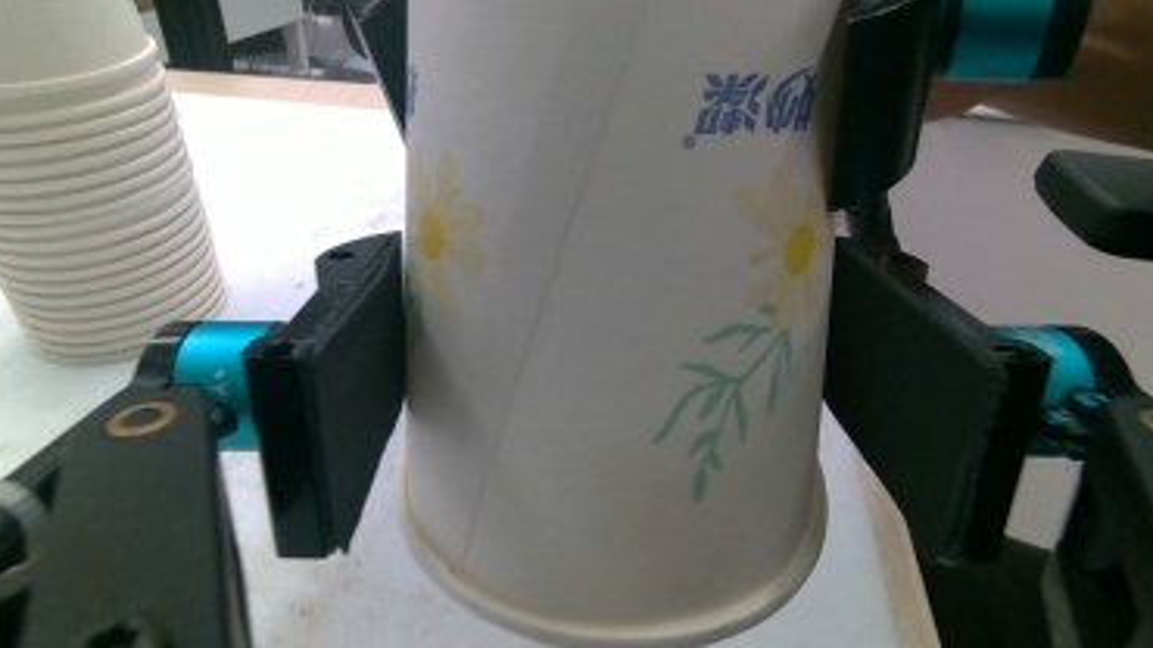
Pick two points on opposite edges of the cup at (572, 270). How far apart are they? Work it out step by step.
True size ≈ 5.2 cm
Edges: (406, 268), (826, 274)
Apparent size = sqrt((826 - 406)^2 + (274 - 268)^2) = 420 px
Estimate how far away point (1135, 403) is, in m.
0.066
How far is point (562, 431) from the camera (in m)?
0.077
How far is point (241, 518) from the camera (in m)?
0.193
